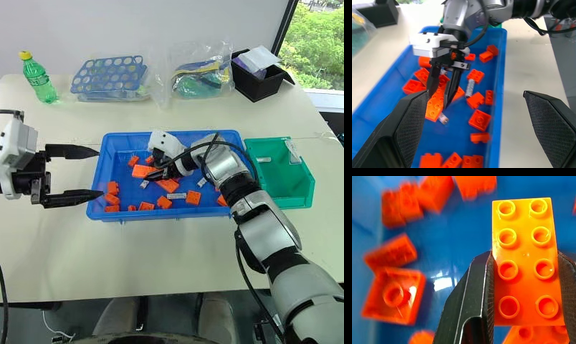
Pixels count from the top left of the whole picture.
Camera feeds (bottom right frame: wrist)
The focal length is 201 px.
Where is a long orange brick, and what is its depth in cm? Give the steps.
Pixel: (526, 224)
Endpoints: (523, 199), (530, 325)
Size in the image = sqrt((530 - 523)**2 + (325 - 199)**2) = 126 px
Actual size ~ 6.4 cm
Distance = focal length * actual size / size in the image = 201 * 6.4 / 126 = 10.2 cm
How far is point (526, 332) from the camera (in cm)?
10.5
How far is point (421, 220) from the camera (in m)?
0.18
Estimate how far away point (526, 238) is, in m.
0.10
